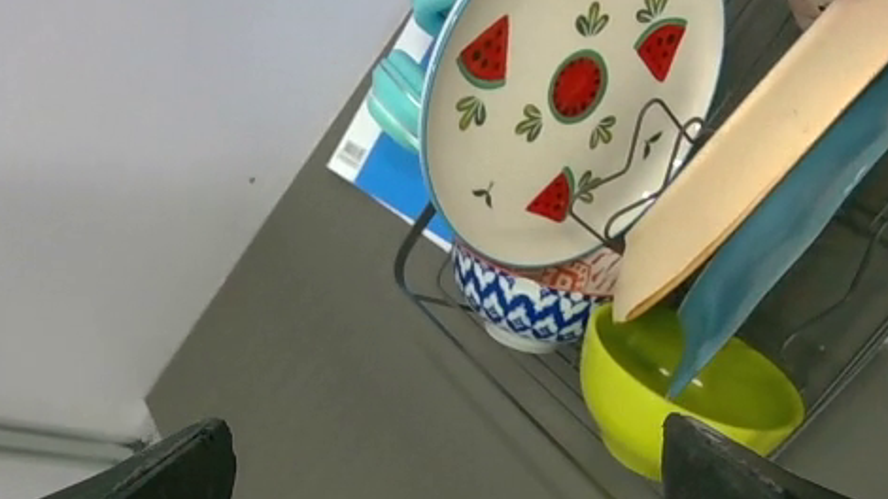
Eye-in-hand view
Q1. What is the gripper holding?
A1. Nothing

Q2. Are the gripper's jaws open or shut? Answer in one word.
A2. Open

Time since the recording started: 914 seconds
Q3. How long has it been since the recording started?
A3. 914 seconds

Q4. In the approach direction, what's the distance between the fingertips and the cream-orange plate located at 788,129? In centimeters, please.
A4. Depth-wise, along the approach, the cream-orange plate located at 788,129 lies in front of the fingers by 14.1 centimetres.

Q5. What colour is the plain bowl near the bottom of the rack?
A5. Lime green

